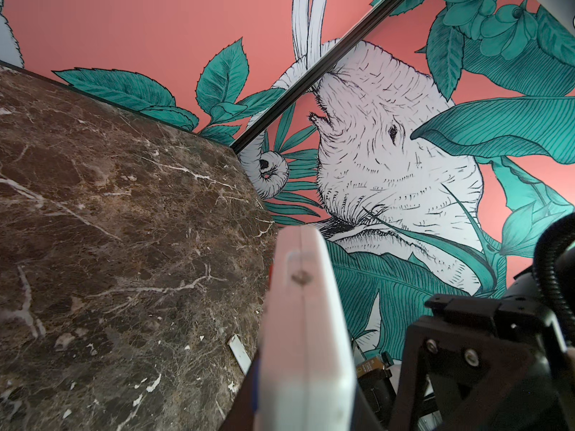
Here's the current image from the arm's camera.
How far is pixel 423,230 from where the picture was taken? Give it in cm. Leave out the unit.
73.5
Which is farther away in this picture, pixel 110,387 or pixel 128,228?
pixel 128,228
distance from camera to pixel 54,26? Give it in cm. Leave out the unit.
38.1
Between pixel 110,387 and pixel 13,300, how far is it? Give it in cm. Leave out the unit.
11.9
